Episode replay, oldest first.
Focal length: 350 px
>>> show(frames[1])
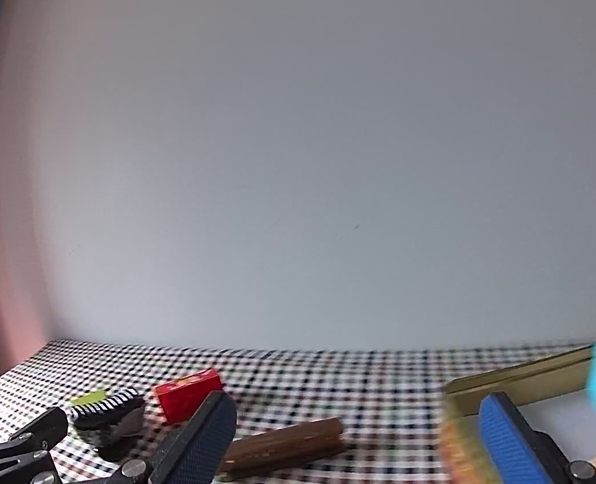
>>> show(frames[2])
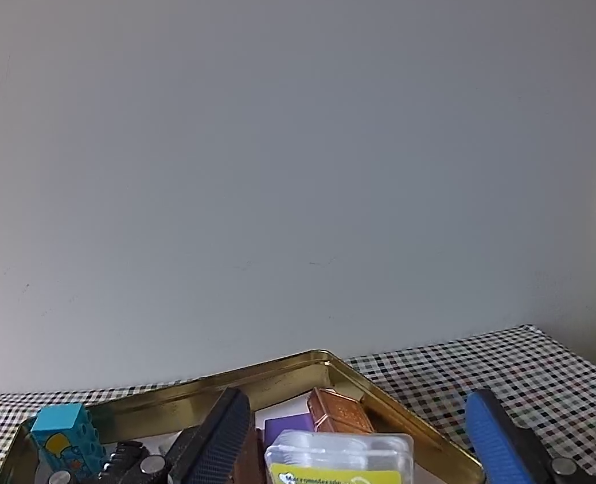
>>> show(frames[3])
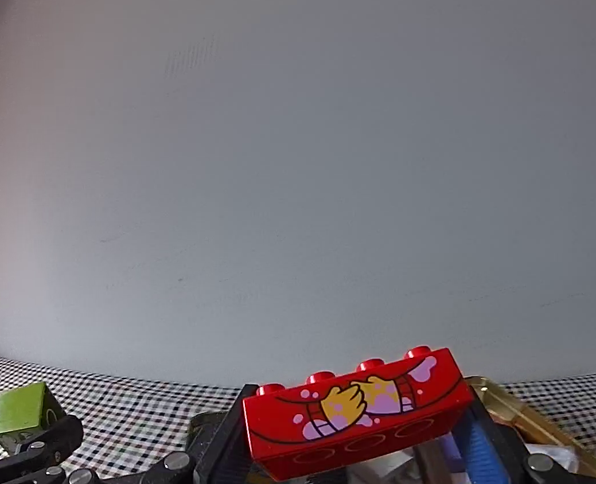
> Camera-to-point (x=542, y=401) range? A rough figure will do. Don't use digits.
Thirty-four centimetres
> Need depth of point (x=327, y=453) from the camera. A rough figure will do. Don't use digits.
Eight centimetres
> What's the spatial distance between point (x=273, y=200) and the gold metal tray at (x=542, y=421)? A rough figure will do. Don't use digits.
Thirty-six centimetres
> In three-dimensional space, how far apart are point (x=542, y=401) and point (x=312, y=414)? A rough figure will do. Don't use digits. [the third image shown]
Forty-three centimetres
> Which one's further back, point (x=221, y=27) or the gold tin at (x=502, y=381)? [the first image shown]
Point (x=221, y=27)
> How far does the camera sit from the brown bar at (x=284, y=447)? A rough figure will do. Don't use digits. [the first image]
Twenty-three centimetres
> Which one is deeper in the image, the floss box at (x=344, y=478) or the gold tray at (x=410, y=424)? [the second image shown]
The gold tray
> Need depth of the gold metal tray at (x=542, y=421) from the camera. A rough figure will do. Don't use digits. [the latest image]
Twenty-one centimetres
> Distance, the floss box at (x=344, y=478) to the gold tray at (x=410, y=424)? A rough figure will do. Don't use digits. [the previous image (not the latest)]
Seven centimetres
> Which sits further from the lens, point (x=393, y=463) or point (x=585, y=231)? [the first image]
Point (x=585, y=231)
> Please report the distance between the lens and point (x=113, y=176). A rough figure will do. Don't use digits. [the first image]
Forty-three centimetres
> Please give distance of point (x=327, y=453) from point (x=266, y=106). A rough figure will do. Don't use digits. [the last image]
Thirty-nine centimetres
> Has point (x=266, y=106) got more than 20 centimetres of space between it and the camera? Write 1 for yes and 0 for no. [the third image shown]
1
